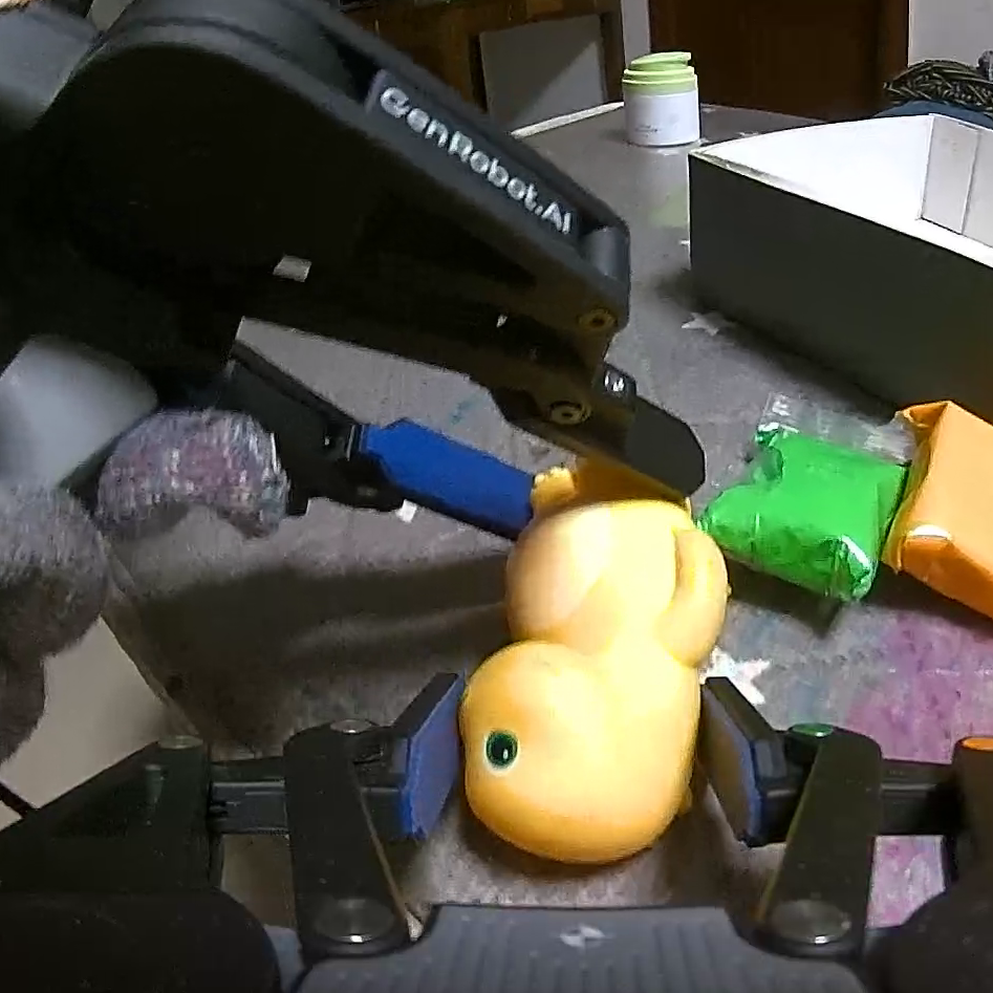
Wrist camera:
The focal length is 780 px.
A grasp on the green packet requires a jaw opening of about 4.3 centimeters.
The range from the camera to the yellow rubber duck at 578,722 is 12.2 centimeters.
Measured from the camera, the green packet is 19.3 centimeters away.
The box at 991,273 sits 20.6 centimeters from the camera.
